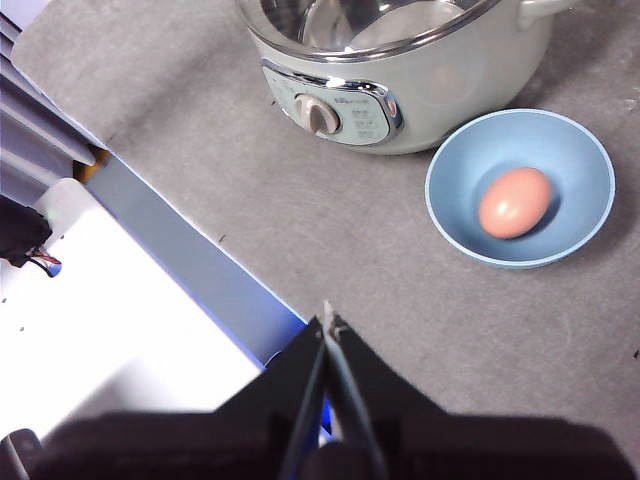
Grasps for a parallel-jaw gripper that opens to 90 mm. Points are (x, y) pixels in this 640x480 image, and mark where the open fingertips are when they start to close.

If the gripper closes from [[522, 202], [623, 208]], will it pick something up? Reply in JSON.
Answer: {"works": true}

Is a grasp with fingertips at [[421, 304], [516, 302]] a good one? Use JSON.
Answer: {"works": false, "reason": "misses"}

